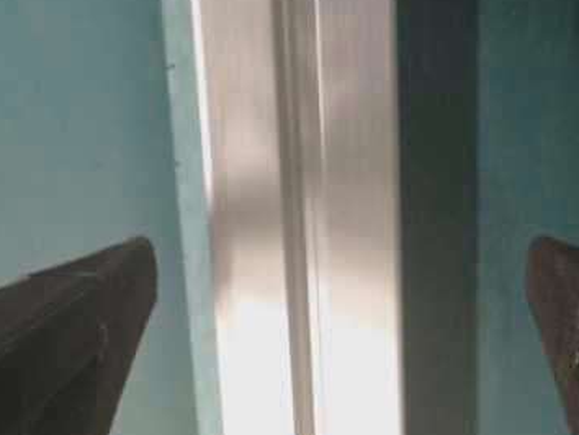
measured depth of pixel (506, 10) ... 8.1 in
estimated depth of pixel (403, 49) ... 8.1 in
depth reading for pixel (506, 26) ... 8.1 in
